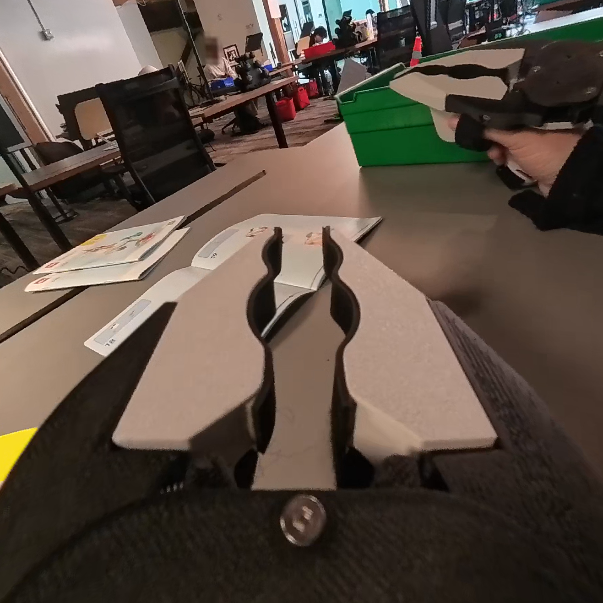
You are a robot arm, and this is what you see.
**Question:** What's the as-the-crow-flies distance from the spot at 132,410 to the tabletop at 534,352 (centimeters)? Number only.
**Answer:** 20.3

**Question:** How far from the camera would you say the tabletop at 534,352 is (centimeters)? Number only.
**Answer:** 19.9

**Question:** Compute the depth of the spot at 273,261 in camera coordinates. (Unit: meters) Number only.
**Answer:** 0.119

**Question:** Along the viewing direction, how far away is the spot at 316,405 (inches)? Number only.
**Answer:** 8.4

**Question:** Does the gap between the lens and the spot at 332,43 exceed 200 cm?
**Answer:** Yes.

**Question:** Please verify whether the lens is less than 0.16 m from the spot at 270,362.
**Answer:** Yes.

